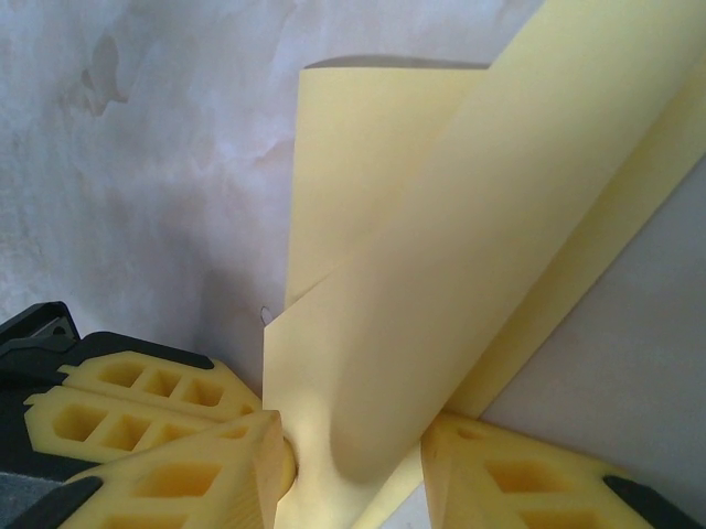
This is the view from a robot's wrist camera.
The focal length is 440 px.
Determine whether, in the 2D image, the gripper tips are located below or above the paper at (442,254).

below

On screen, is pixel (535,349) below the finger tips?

no

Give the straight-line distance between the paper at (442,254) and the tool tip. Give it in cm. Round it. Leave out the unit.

5

